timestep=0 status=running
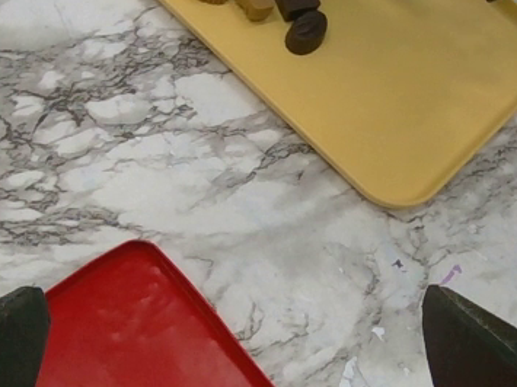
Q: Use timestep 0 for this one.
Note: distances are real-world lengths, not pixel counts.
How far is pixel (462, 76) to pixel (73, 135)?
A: approx. 11.0in
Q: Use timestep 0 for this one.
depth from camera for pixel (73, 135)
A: approx. 15.6in
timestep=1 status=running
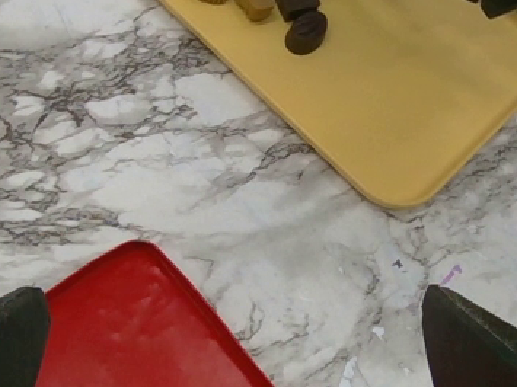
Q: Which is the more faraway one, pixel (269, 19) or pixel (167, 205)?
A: pixel (269, 19)
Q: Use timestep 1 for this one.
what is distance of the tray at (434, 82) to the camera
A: approx. 18.2in
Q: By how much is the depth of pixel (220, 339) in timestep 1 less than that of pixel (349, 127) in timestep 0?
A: 3.1in
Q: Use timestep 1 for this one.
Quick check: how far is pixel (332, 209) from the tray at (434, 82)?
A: approx. 5.3in
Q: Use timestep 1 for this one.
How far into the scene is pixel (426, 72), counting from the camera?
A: approx. 18.3in
